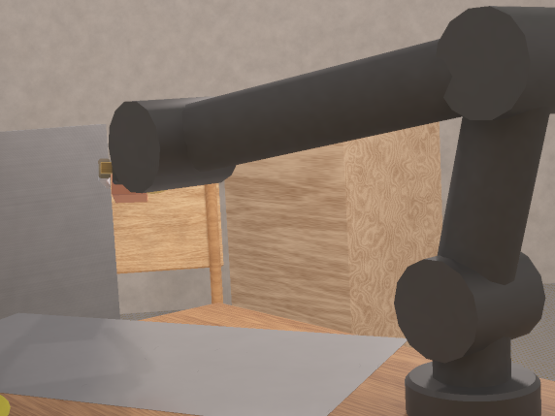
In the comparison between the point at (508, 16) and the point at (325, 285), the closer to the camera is the point at (508, 16).
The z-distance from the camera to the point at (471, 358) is 31 inches.
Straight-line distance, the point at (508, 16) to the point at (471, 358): 11 inches.
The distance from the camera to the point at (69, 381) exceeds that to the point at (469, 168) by 8 inches.
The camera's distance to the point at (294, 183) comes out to 112 inches.
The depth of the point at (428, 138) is 114 inches.
